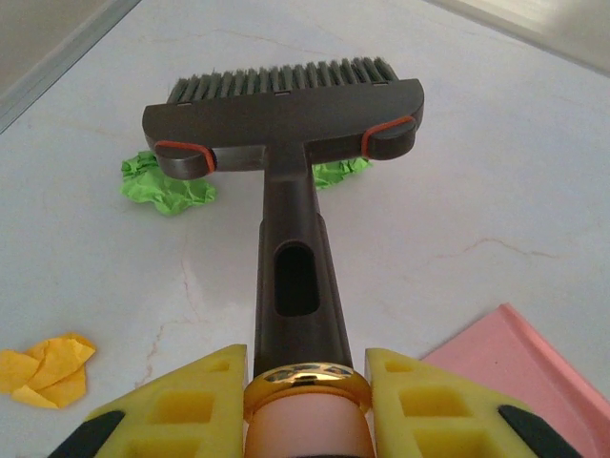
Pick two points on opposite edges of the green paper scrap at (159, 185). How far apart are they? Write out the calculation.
Physical size: about 6.7 cm
Edges: (122, 166), (197, 204)
Apparent size = sqrt((197 - 122)^2 + (204 - 166)^2) = 84 px
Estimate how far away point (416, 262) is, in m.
0.30
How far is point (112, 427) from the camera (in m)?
0.06
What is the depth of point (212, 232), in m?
0.29
